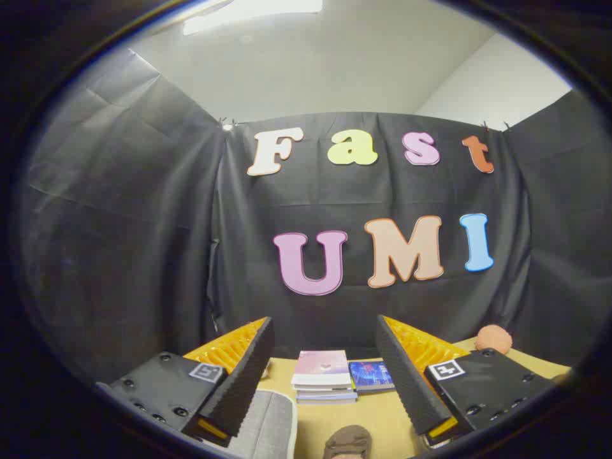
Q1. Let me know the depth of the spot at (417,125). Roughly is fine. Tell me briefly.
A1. The spot at (417,125) appears at a camera distance of 89 centimetres.

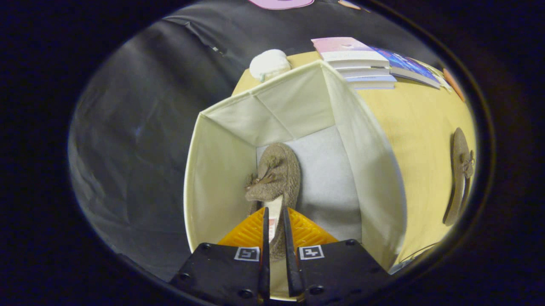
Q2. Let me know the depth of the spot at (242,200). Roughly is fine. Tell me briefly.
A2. The spot at (242,200) appears at a camera distance of 23 centimetres.

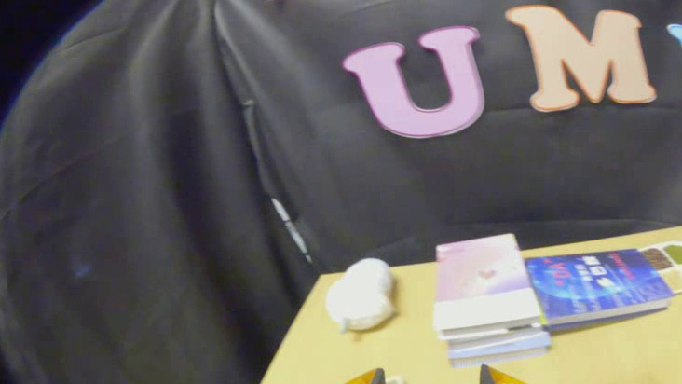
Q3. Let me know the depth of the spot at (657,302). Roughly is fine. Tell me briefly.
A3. The spot at (657,302) appears at a camera distance of 25 centimetres.

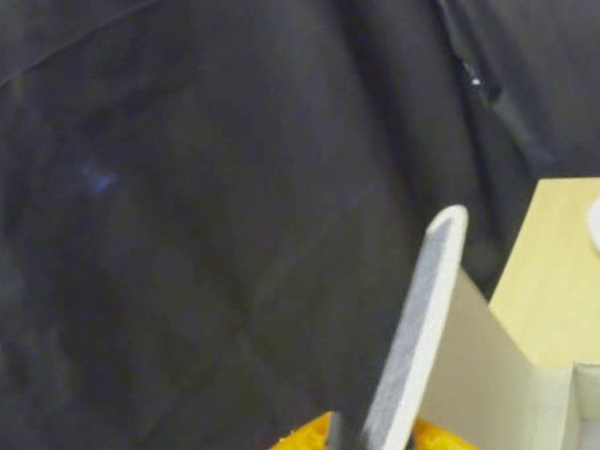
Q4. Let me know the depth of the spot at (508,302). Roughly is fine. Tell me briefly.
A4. The spot at (508,302) appears at a camera distance of 54 centimetres.

